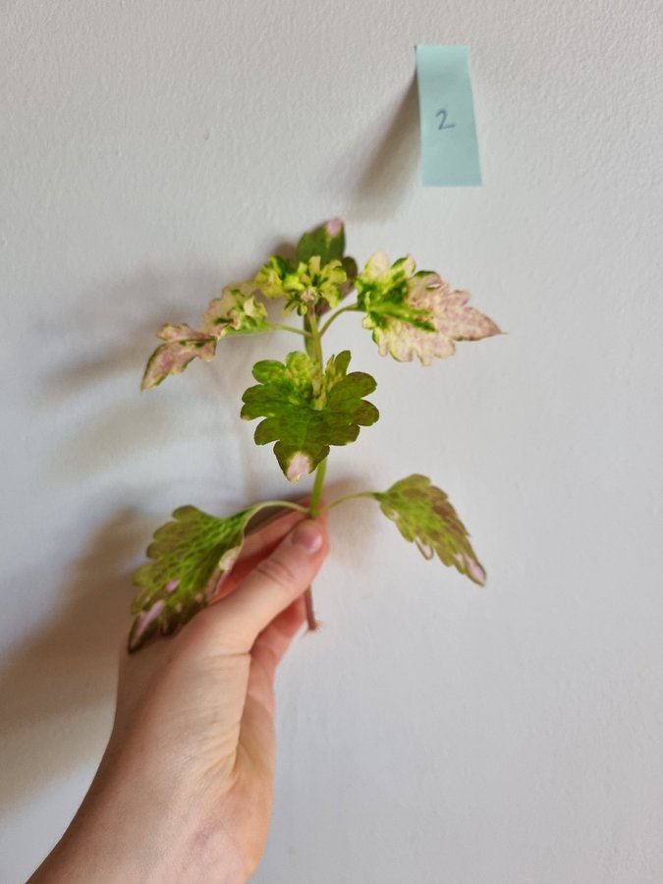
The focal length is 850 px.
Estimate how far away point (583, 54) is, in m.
0.351
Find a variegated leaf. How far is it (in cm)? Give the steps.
Position in the image: (184, 570)
Edges: (129, 649), (251, 507)
Apparent span = √((251 − 129)² + (649 − 507)²) = 187 px
Physical span ≈ 7.9 cm
Distance from the camera = focal length × physical span ÷ apparent span = 850 × 7.9 ÷ 187 = 35.9 cm
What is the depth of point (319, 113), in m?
0.353
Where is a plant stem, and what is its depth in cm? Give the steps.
Position in the image: (322, 467)
Edges: (313, 310), (313, 632)
Apparent span = 632 − 310 = 322 px
Physical span ≈ 13.0 cm
Distance from the camera = focal length × physical span ÷ apparent span = 850 × 13.0 ÷ 322 = 34.3 cm
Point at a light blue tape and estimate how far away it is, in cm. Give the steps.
Position in the image: (447, 117)
Edges: (440, 46), (453, 186)
Apparent span = √((453 − 440)² + (186 − 46)²) = 141 px
Physical span ≈ 5.7 cm
Distance from the camera = focal length × physical span ÷ apparent span = 850 × 5.7 ÷ 141 = 34.4 cm
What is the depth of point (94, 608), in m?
0.417
